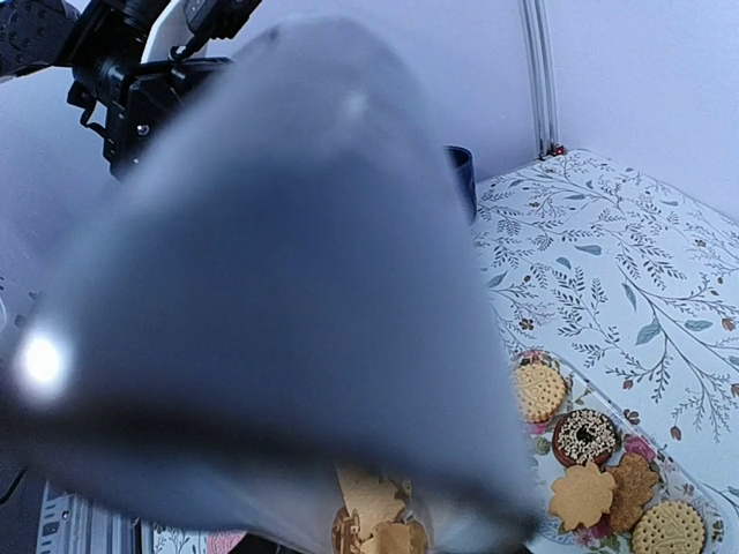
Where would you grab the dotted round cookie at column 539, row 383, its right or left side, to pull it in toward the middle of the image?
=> left
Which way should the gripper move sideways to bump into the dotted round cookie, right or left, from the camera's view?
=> right
